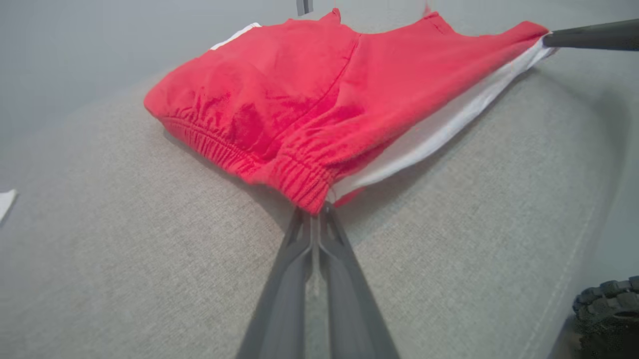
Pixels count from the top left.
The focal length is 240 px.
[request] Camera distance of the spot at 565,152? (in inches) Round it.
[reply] Approximately 7 in.
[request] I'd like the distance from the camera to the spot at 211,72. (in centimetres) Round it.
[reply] About 18 cm from the camera.
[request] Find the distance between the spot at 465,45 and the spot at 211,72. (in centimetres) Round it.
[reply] 25 cm or so.
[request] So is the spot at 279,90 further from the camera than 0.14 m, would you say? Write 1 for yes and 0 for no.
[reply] 1
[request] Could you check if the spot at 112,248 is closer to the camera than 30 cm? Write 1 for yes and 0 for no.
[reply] 1
